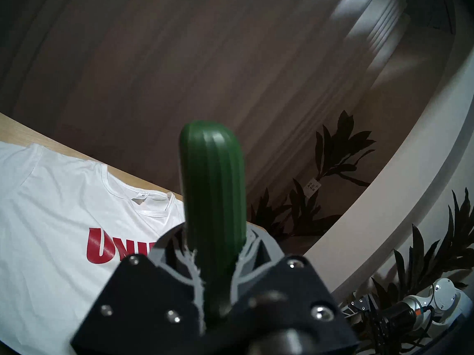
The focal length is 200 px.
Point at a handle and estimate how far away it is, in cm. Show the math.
Pixel: (213, 190)
Edges: (185, 221), (246, 216)
Apparent size = √((246 − 185)² + (221 − 216)²) = 61 px
Actual size ≈ 2.8 cm
Depth = focal length × actual size ÷ apparent size = 200 × 2.8 ÷ 61 = 9.2 cm
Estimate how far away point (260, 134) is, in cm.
130.7
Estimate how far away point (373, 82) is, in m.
1.539
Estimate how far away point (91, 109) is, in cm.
89.6
